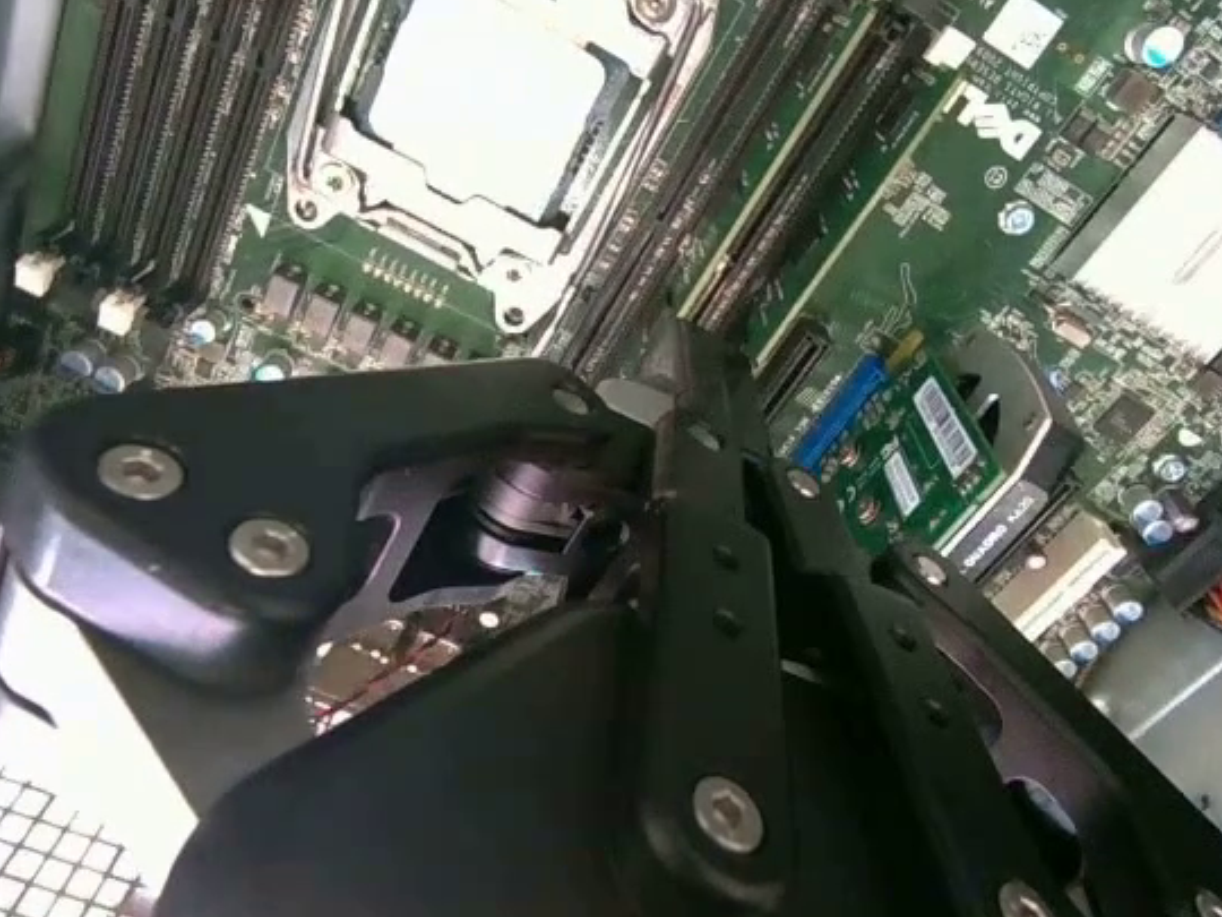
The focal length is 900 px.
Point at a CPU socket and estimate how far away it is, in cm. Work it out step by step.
Position in the image: (501, 73)
Endpoints: (317, 49), (655, 145)
Size in pixels = √((655 − 317)² + (145 − 49)²) = 351 px
True size ≈ 7.7 cm
Depth = focal length × true size / size in pixels = 900 × 7.7 / 351 = 19.7 cm
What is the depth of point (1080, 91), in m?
0.197
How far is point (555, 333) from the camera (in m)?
0.230
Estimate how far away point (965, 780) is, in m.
0.079
